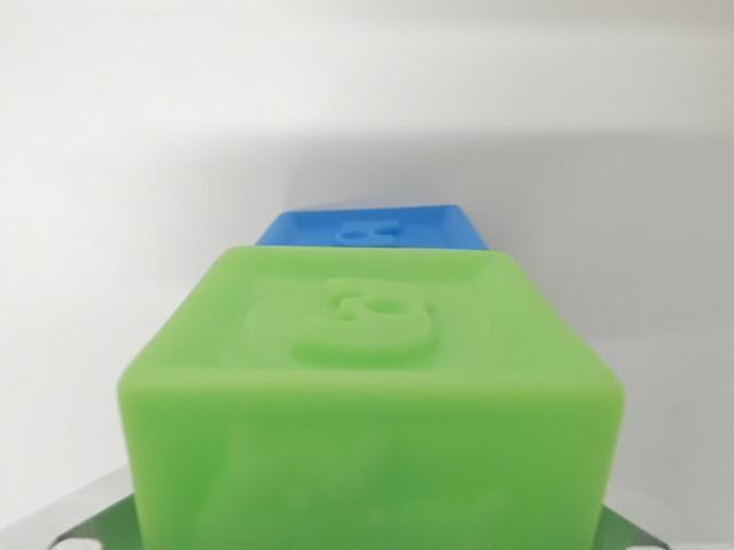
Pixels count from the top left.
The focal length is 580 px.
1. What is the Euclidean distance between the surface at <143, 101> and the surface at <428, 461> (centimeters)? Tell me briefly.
Roughly 13.7 cm.
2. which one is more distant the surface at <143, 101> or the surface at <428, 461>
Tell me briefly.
The surface at <143, 101> is the more distant one.
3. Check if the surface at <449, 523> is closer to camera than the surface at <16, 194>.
Yes.
